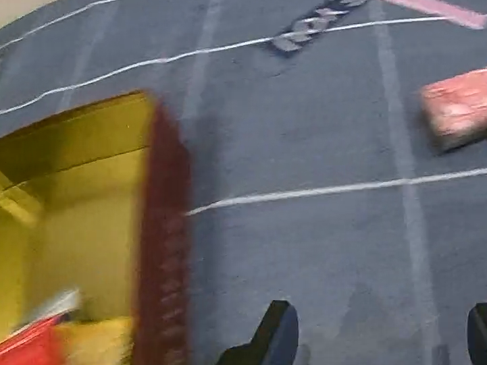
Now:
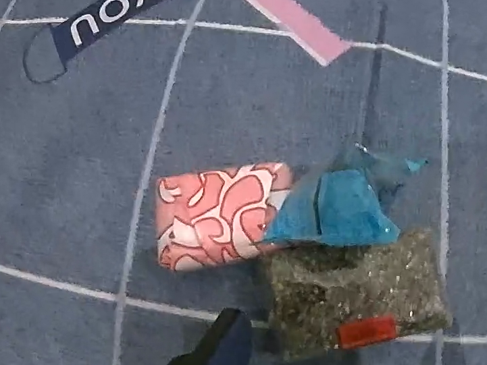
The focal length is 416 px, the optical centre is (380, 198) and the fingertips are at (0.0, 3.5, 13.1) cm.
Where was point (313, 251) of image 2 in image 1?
out of view
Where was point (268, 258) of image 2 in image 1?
out of view
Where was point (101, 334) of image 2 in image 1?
[392, 213]
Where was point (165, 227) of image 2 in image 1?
[439, 110]
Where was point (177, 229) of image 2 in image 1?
[449, 108]
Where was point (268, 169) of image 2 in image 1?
out of view
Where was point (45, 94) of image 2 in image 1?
[280, 82]
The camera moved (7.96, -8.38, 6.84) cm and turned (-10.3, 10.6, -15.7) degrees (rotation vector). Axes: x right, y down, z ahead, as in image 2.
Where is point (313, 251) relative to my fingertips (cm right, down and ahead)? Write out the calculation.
In image 1: out of view, so can't triangulate
Depth by eye ≈ 13.0 cm
Right of the camera = (x - centre x) · depth / focal length = (313 - 380) · 13.0 / 416 = -2.1 cm
Down from the camera = (y - centre y) · depth / focal length = (251 - 198) · 13.0 / 416 = 1.7 cm
Offset = (right, down, depth) - fingertips = (-2.1, 1.7, 13.0) - (0.0, 3.5, 13.1) = (-2.1, -1.8, -0.1) cm
Is that point where the fingertips would close? maybe
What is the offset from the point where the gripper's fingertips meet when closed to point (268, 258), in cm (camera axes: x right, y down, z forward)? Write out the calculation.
In image 1: out of view, so can't triangulate
Depth by eye ≈ 12.6 cm
Right of the camera = (x - centre x) · depth / focal length = (268 - 380) · 12.6 / 416 = -3.4 cm
Down from the camera = (y - centre y) · depth / focal length = (258 - 198) · 12.6 / 416 = 1.8 cm
Offset = (right, down, depth) - fingertips = (-3.4, 1.8, 12.6) - (0.0, 3.5, 13.1) = (-3.4, -1.7, -0.5) cm
Is that point where the fingertips would close? maybe
